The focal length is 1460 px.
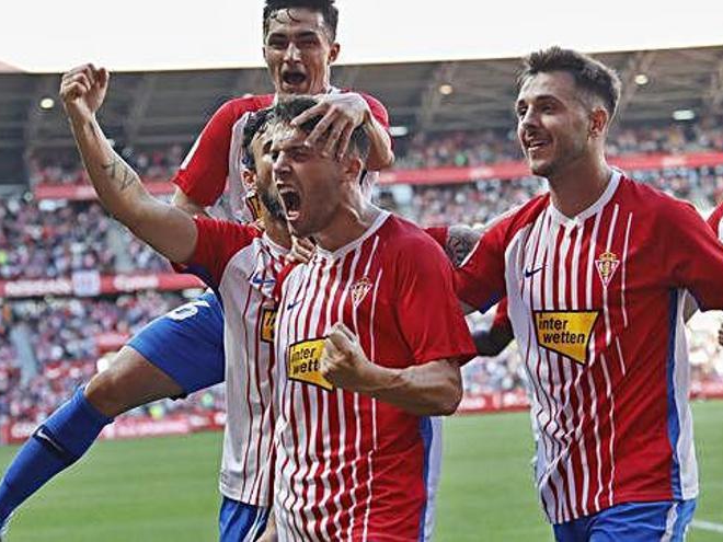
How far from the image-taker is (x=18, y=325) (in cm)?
4193

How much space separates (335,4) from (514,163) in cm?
3943

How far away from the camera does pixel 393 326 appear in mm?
3953

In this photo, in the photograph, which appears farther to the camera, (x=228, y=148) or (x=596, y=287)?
(x=228, y=148)

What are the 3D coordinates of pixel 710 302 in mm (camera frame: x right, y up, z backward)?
(1050, -96, -4402)

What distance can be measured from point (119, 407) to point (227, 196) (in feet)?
3.21

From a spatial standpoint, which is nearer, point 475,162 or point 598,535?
point 598,535

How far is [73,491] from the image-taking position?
747 inches

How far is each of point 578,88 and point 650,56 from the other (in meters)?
38.3

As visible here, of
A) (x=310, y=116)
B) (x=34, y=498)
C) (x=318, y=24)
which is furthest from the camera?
(x=34, y=498)

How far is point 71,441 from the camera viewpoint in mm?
6007

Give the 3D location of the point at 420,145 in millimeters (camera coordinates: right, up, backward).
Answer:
(1853, 3985, -46101)

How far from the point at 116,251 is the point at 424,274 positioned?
40.3 metres

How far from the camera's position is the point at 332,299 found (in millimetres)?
4070

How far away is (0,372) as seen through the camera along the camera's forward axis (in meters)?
38.4

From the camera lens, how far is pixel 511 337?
4.82 metres

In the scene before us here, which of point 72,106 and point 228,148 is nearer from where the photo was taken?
point 72,106

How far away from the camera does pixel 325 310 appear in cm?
407

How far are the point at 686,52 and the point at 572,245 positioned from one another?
127ft

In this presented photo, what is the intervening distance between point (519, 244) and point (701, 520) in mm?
8106

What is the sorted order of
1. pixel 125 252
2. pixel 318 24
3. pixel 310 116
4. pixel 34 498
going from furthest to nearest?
pixel 125 252, pixel 34 498, pixel 318 24, pixel 310 116

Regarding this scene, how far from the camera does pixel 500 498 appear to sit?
1493 centimetres

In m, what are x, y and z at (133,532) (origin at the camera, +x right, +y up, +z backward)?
(-2.13, -2.45, -13.57)
